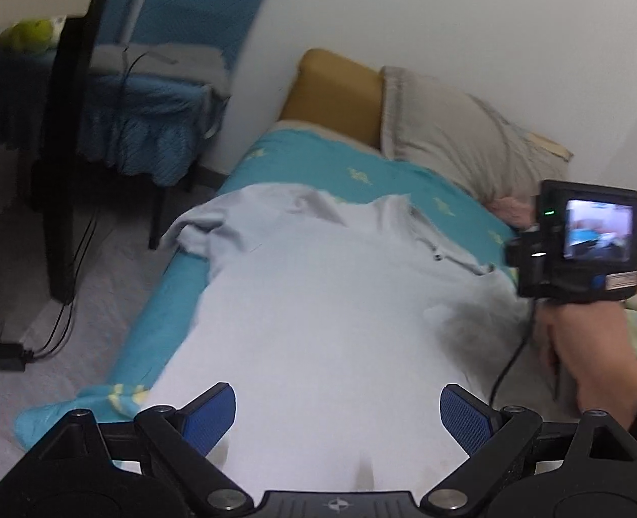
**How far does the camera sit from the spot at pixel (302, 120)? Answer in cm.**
I'd say 93.1 centimetres.

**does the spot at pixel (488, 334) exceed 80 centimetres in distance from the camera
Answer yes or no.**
No

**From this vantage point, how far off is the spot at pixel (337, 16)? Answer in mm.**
The spot at pixel (337, 16) sits about 918 millimetres away.

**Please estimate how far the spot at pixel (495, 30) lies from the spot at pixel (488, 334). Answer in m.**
I get 0.984 metres.

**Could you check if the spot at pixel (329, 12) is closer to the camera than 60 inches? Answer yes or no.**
Yes

